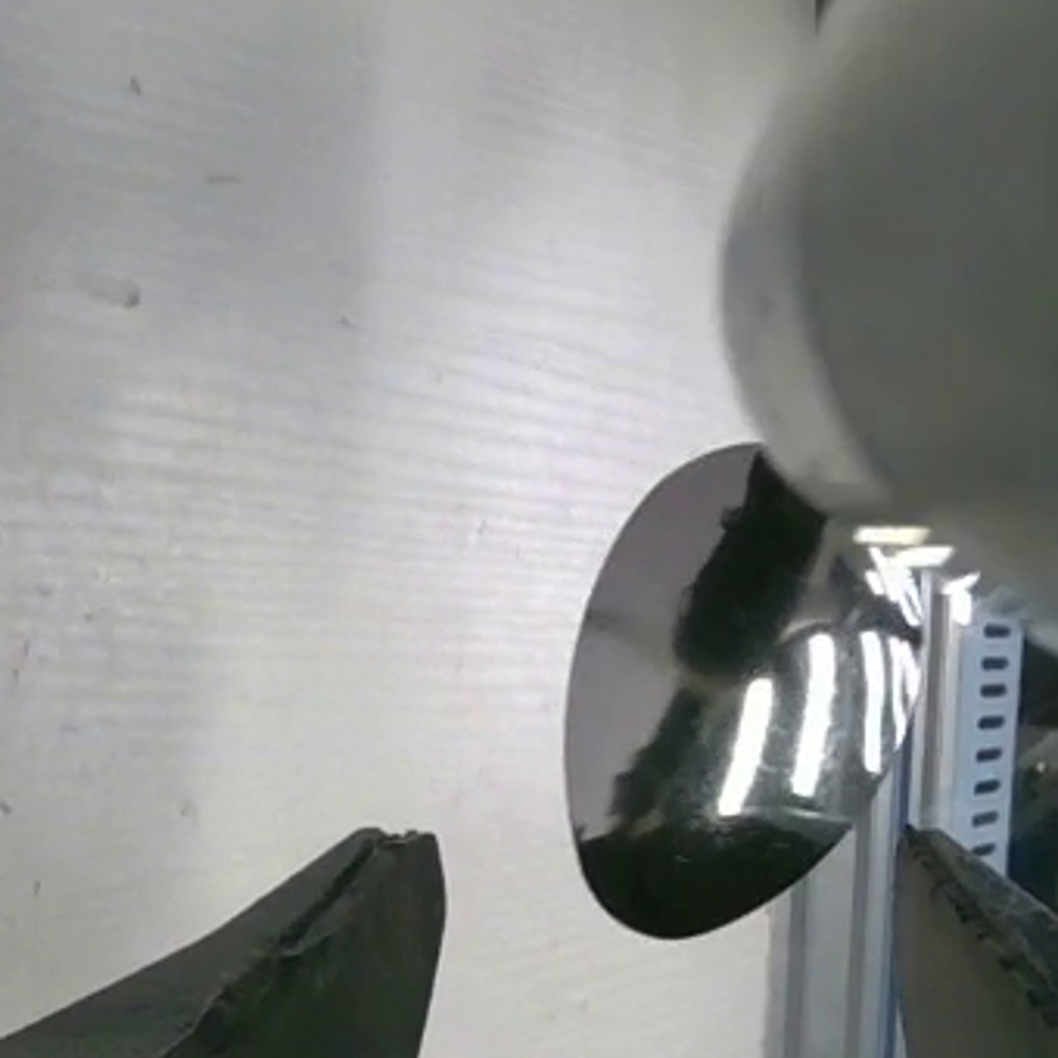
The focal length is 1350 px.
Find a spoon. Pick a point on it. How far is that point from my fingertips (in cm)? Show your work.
Where the fingertips would meet: pixel (656, 861), depth ≈ 14.9 cm
Spoon: pixel (757, 605), depth ≈ 14.2 cm
Ahead = object depth − fingertip depth = 14.2 − 14.9 = -0.7 cm
Right of the fingertips ≈ 1.1 cm
Down from the fingertips ≈ -2.8 cm
Total distance = √(ahead² + right² + down²) = √((-0.7)² + 1.1² + (-2.8)²) = 3.1 cm
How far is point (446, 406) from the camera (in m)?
0.289
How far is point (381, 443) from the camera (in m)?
0.279
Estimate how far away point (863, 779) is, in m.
0.145
